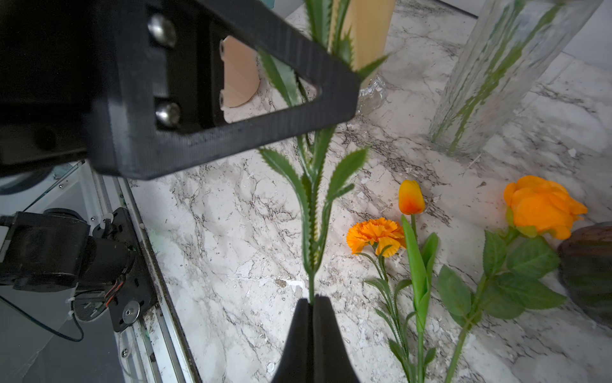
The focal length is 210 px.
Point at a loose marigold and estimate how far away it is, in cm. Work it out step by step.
Location: (375, 234)
Opposite edges: (347, 244), (404, 234)
Span in the image = sqrt((404 - 347)**2 + (244 - 234)**2) = 58 px
Physical span ~ 6.9 cm
Distance = focal length * physical span / span in the image = 210 * 6.9 / 58 = 25.0 cm
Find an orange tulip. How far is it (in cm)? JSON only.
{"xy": [411, 197], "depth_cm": 27.2}
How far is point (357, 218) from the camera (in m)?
0.314
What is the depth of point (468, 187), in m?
0.295
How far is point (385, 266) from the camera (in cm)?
28.4
